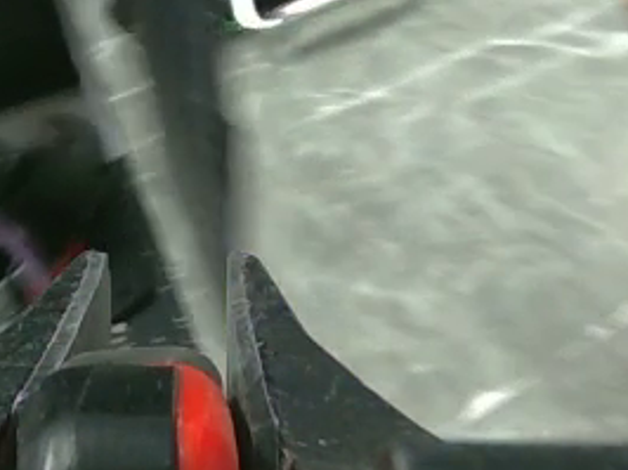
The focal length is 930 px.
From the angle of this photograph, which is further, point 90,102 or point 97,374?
point 90,102

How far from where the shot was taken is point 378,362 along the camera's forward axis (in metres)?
0.44

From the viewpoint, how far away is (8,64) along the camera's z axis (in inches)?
8.07

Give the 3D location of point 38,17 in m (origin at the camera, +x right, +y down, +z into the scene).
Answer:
(-0.061, -0.048, 0.199)

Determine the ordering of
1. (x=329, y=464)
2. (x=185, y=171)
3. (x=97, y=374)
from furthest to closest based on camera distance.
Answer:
(x=185, y=171)
(x=97, y=374)
(x=329, y=464)

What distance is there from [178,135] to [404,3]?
378 mm

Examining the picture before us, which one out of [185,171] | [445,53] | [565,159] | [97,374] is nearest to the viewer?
[97,374]

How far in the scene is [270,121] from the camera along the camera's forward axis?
0.55 meters

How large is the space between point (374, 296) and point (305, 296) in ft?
0.13

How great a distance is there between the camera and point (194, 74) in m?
0.18

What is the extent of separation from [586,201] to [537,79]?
0.245ft

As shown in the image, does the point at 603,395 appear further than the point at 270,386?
Yes

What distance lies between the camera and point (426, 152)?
48.1 centimetres

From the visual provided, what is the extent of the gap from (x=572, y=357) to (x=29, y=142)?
0.26m

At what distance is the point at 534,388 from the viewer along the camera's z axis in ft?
1.32

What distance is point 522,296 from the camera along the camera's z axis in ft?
1.39

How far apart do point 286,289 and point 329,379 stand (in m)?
0.39

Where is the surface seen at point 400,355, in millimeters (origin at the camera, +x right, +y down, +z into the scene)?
(38, 55, 440)

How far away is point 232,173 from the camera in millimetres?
186

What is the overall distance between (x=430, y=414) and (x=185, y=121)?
0.27m

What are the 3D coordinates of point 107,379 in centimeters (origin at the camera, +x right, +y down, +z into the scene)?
(-2.1, 1.4, 9.2)

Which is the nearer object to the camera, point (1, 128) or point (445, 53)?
point (1, 128)

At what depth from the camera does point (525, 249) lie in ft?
1.42
